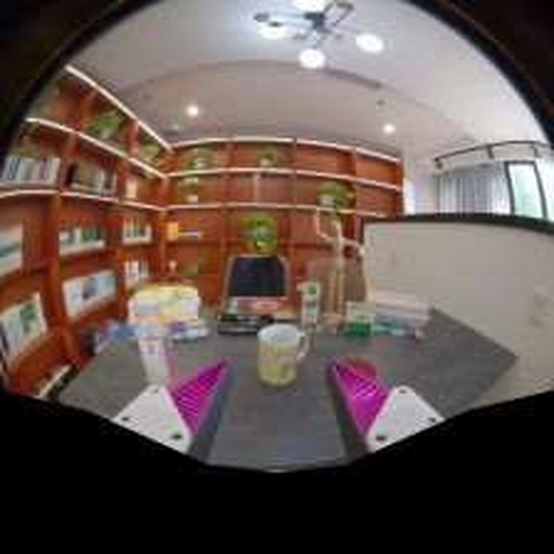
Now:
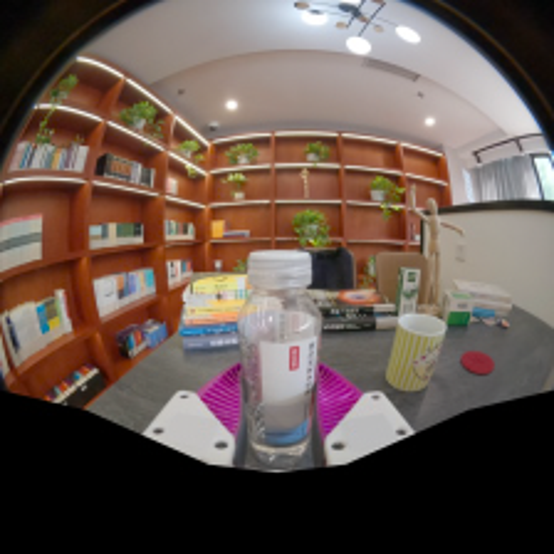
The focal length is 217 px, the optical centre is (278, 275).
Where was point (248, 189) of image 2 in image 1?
[202, 192]
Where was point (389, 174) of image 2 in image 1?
[340, 179]
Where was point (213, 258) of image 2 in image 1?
[168, 259]
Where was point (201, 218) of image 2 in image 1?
[158, 220]
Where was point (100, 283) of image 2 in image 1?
[68, 285]
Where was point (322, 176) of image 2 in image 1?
[274, 181]
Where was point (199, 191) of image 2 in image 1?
[156, 194]
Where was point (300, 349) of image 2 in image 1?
[154, 343]
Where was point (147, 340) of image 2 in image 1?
[108, 337]
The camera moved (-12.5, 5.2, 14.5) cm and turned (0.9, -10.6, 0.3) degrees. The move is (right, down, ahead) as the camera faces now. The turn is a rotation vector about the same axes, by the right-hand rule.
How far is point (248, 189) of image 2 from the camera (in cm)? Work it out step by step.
Same point in image 1: (202, 192)
Lens distortion: too large to triangulate
Estimated depth ≈ 254.2 cm
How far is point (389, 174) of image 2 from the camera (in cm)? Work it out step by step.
Same point in image 1: (340, 179)
Lens distortion: too large to triangulate
Estimated depth ≈ 219.5 cm
